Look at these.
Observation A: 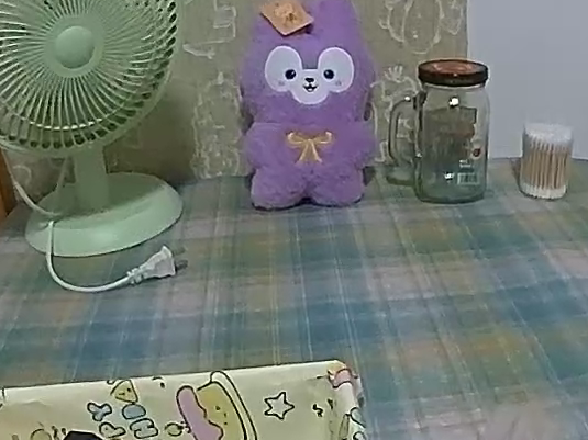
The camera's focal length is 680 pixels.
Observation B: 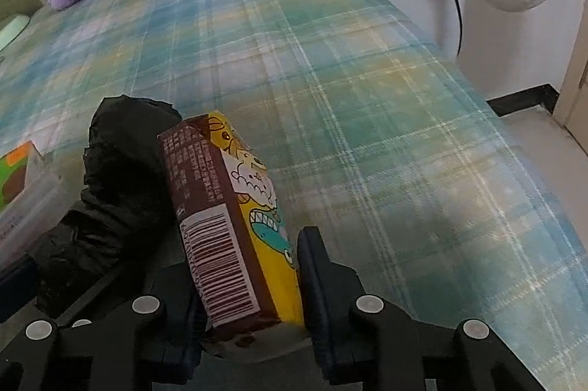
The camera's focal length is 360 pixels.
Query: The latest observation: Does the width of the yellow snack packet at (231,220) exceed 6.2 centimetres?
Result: no
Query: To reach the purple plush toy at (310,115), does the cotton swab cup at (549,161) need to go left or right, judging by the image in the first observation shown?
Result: left
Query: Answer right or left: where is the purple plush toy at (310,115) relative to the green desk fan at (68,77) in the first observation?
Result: right
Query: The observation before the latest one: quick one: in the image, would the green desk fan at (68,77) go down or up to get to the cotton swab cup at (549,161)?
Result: down
